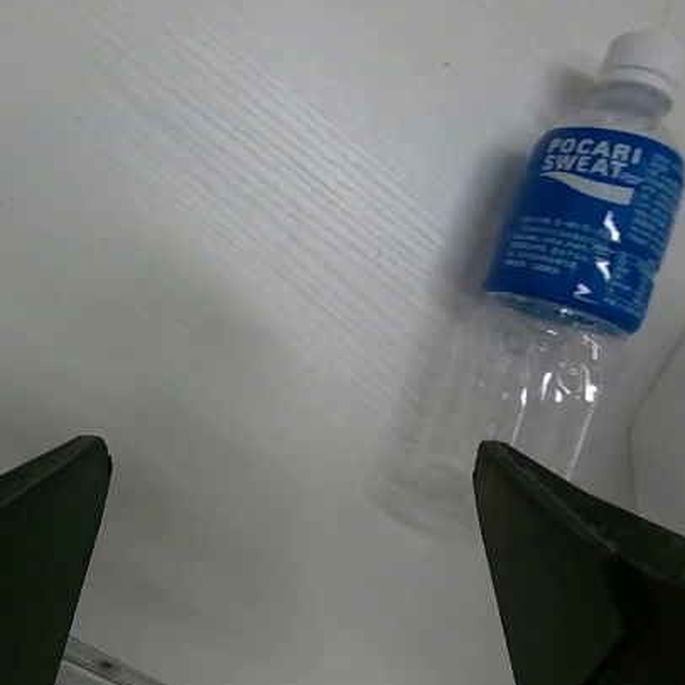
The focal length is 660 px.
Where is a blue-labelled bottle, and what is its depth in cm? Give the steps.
Location: (584, 238)
Opposite edges: (499, 244), (647, 306)
Size in the image = √((647 − 499)² + (306 − 244)²) = 160 px
True size ≈ 6.0 cm
Depth = focal length × true size / size in the image = 660 × 6.0 / 160 = 24.8 cm
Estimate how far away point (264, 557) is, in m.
0.295
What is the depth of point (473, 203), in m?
0.289
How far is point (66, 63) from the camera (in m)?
0.247
